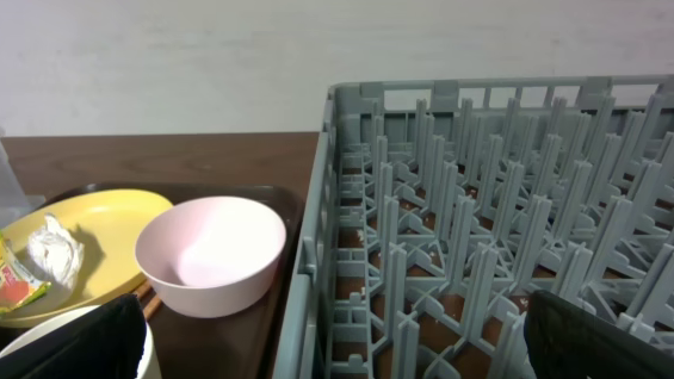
### How far do you reckon the spot at pixel (118,347) is from the spot at pixel (410,159)?
a) 74.4 centimetres b) 44.8 centimetres c) 27.0 centimetres d) 123.5 centimetres
b

### Could you check if the spot at pixel (464,23) is closer to the camera than 100 centimetres?
a) Yes b) No
a

### i need the depth for the spot at pixel (589,223)
a) 36.8 centimetres b) 75.5 centimetres c) 52.7 centimetres d) 25.7 centimetres
a

